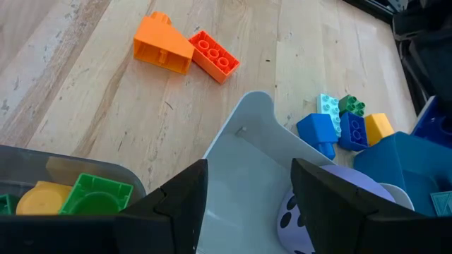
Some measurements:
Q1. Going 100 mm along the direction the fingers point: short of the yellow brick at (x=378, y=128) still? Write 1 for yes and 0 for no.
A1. 1

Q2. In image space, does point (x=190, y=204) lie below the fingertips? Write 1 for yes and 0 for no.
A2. 1

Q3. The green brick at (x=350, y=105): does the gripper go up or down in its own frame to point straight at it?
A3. Down

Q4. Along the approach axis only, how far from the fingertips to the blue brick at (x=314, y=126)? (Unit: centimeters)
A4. Approx. 16.5 cm

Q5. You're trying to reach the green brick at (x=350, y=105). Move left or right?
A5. Right

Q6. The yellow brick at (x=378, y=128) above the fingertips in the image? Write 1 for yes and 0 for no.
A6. 1

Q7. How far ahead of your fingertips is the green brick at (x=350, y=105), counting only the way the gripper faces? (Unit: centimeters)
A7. Approx. 22.6 cm

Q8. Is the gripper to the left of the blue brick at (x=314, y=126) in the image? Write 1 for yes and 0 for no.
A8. 1

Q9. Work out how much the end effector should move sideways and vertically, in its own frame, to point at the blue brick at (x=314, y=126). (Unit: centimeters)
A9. Right: 9.6 cm, down: 4.0 cm

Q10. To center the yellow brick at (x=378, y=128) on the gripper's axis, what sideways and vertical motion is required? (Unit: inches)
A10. Right: 8.0 in, down: 2.2 in

